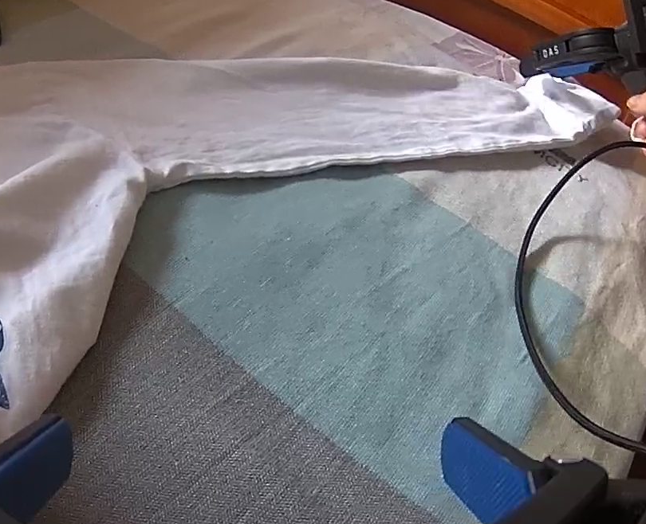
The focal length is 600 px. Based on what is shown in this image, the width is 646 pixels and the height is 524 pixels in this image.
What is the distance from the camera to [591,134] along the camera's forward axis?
47.3cm

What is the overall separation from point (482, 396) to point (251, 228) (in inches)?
5.82

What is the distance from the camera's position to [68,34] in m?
0.440

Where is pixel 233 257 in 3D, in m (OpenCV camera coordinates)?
(-0.045, -0.002, 0.299)

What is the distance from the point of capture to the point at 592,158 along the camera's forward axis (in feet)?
1.539

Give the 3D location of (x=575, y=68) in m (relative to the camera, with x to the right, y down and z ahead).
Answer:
(0.201, -0.152, 0.420)

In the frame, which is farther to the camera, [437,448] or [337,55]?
[337,55]

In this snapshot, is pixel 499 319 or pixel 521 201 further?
pixel 521 201

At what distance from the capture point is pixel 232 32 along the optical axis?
0.489 meters

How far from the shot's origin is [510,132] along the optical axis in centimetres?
46.1

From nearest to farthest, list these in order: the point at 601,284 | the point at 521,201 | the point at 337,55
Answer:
1. the point at 601,284
2. the point at 521,201
3. the point at 337,55

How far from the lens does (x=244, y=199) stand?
332 millimetres

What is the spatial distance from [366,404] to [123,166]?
0.181 metres

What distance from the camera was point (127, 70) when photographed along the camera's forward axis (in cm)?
40.6

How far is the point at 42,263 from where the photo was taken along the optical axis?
251 mm

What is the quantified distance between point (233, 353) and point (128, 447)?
2.55 inches

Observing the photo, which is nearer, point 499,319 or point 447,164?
point 499,319

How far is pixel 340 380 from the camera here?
263 millimetres

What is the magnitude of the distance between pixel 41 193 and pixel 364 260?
17.3cm

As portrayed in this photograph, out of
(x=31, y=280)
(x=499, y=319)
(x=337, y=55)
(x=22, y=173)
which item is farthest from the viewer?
(x=337, y=55)

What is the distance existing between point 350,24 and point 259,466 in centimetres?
45.5

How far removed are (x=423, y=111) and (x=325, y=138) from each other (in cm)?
10.2

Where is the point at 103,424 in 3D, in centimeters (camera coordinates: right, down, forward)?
(-8.6, 6.5, 21.8)
